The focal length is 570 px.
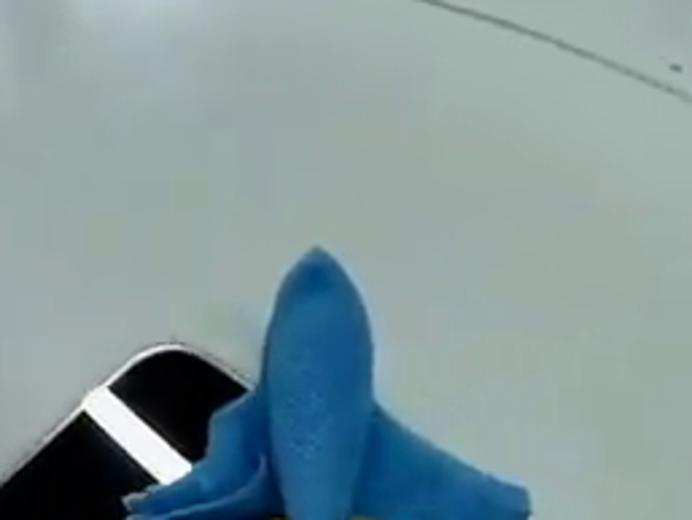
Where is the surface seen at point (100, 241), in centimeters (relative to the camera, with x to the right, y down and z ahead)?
(-9.2, -0.7, 20.1)

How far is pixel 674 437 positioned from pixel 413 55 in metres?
0.237

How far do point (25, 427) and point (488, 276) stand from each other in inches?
6.23

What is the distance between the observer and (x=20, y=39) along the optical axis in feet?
1.128

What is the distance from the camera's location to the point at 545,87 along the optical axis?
0.286 m

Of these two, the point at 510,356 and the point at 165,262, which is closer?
the point at 510,356

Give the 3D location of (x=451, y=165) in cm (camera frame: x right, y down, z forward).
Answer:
(4.4, -3.9, 23.5)

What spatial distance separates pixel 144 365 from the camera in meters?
0.158

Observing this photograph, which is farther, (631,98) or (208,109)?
(631,98)

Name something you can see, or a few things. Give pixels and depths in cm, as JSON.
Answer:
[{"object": "white bench", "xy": [472, 149], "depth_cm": 24.3}, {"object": "blue cleaning cloth", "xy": [324, 418], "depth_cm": 11.4}]

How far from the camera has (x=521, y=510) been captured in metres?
0.120

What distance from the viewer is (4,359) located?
0.533 ft

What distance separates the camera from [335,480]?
108mm

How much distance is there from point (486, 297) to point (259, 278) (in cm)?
7.6

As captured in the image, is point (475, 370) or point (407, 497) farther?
point (475, 370)

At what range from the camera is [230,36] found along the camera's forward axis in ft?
1.053

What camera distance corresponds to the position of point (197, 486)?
119 mm

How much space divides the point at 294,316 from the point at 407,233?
0.088 metres
